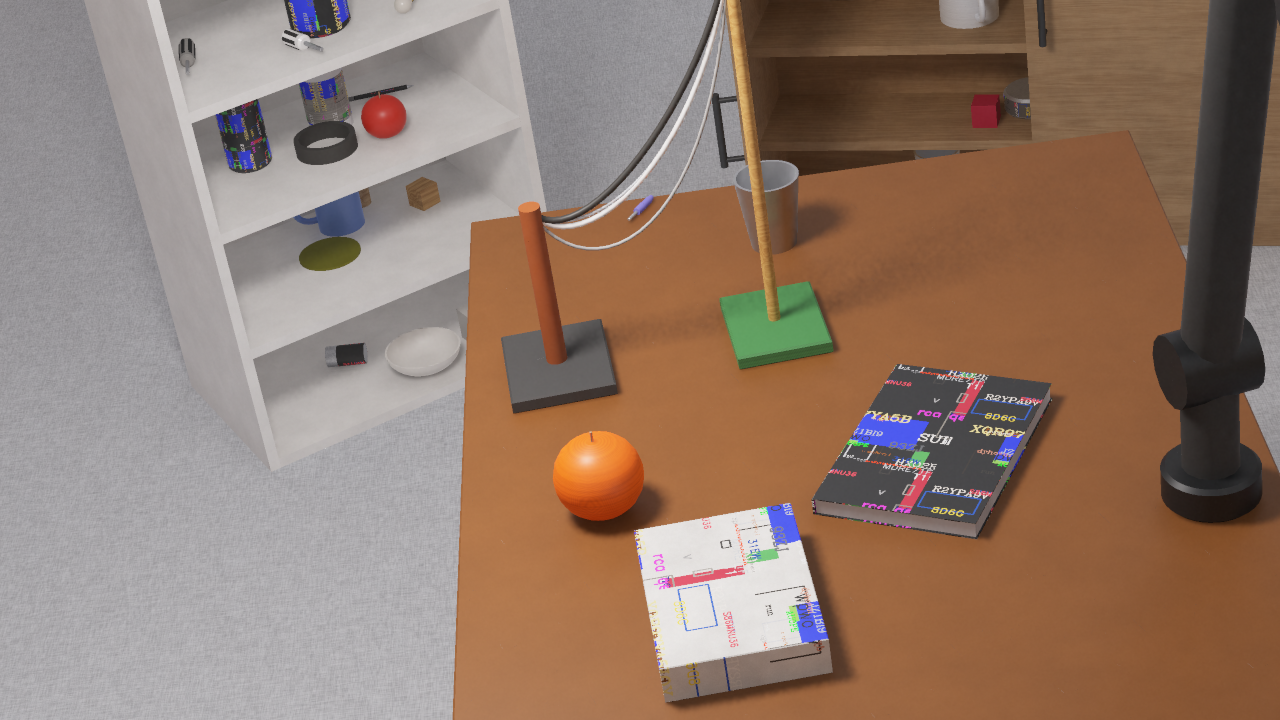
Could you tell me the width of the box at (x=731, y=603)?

Around 0.5 feet across.

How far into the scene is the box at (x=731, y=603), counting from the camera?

The depth is 6.9 feet.

